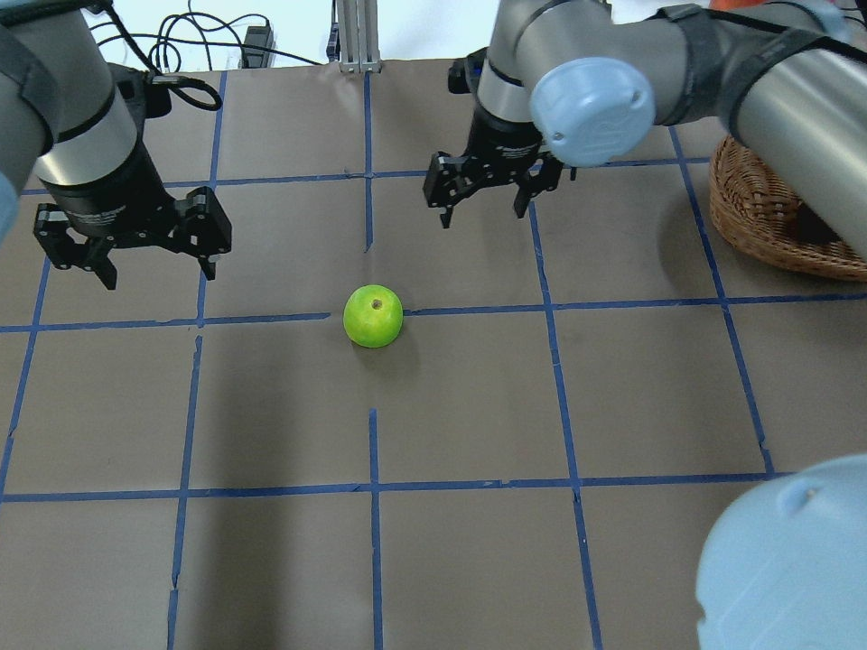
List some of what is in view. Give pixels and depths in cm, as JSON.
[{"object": "black power strip", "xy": [256, 35], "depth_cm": 120.6}, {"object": "aluminium frame post", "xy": [358, 28], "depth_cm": 98.7}]
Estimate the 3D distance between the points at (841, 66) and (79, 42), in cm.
45.3
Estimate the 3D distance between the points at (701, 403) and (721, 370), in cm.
6.1
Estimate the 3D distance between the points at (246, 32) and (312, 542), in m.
0.960
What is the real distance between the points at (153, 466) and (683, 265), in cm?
77.3
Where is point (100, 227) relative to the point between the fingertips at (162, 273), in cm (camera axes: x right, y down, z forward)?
-0.5, -2.3, -12.8
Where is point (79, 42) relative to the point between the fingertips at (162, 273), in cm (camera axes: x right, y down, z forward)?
2.6, -11.1, -23.4
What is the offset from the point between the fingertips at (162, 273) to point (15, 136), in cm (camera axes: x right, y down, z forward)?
1.7, -4.4, -28.3
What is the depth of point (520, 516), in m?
0.765
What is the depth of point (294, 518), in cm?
77.5
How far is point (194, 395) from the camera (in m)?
0.849
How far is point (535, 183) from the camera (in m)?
0.713
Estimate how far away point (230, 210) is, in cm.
97.4
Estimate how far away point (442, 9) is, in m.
1.229
